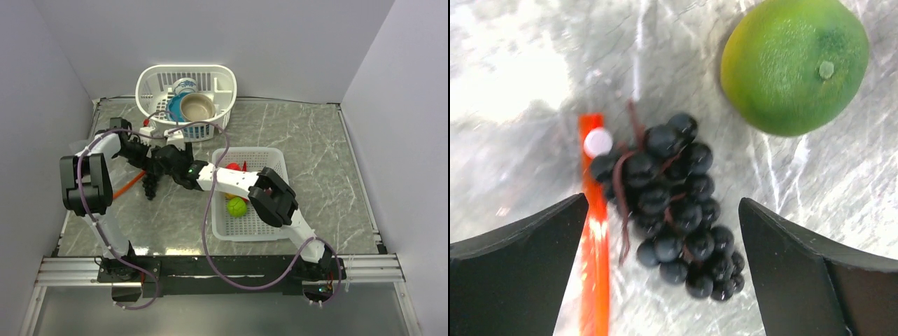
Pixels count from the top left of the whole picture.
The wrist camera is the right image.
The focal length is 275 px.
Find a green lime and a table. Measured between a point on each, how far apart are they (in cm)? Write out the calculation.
Green lime: pixel (793, 63), depth: about 12.4 cm
Table: pixel (506, 63), depth: about 13.8 cm
Gap in the image plane: about 14.0 cm
Depth gap = 13.8 - 12.4 = 1.4 cm
Distance = sqrt(gap in the image plane^2 + depth gap^2) = sqrt(14.0^2 + 1.4^2) = 14.1 cm
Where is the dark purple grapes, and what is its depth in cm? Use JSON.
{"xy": [681, 232], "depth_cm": 16.3}
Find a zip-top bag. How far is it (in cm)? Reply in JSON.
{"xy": [592, 266], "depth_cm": 18.6}
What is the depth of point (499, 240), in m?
0.08
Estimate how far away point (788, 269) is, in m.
0.09
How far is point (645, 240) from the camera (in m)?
0.17
